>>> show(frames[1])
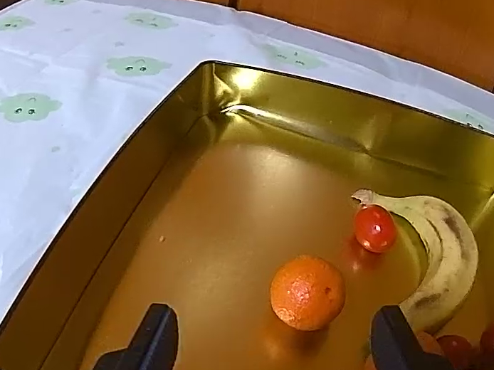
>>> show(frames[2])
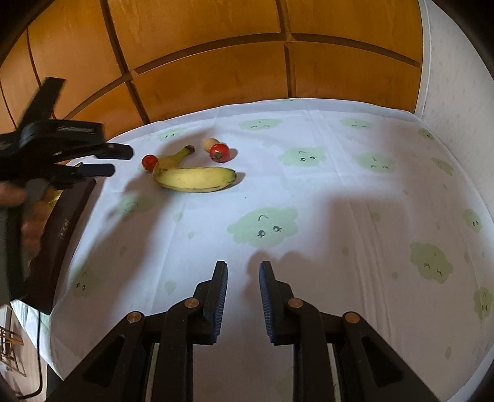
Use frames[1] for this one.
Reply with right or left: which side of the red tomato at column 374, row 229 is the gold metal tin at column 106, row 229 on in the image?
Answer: left
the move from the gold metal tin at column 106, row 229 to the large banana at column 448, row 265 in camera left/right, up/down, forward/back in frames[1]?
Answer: right: 20.1 cm, then down: 2.2 cm, then forward: 0.5 cm
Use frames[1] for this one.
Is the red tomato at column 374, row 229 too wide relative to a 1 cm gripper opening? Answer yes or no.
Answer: yes
